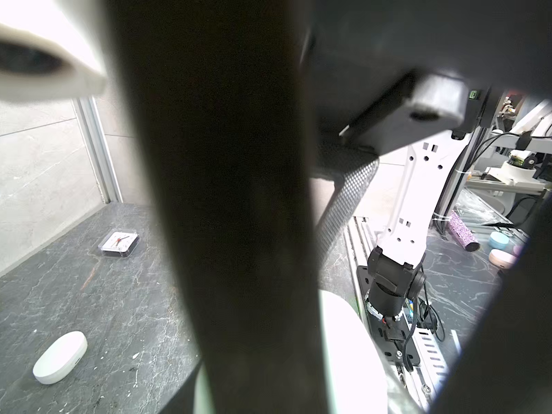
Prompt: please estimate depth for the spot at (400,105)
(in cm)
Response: Looks like 6.4 centimetres.

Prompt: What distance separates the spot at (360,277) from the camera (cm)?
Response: Close to 51.2 centimetres.

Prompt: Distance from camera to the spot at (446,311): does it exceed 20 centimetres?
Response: Yes

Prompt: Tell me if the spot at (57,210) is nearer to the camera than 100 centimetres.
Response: Yes

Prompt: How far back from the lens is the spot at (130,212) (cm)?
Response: 70.7 centimetres or so.

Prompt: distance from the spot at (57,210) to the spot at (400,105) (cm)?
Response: Roughly 82.4 centimetres.

